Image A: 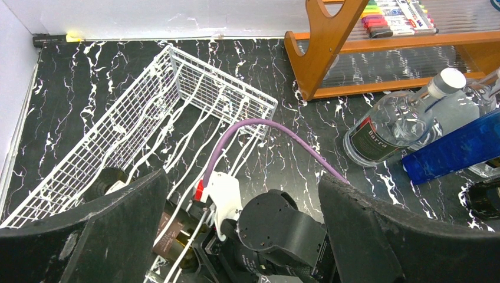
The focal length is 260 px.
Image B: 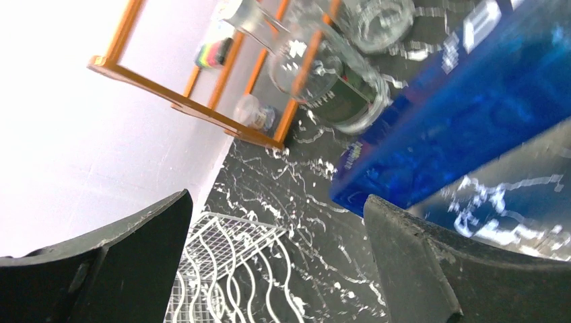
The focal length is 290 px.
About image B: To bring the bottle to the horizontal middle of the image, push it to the left.
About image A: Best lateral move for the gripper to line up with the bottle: right.
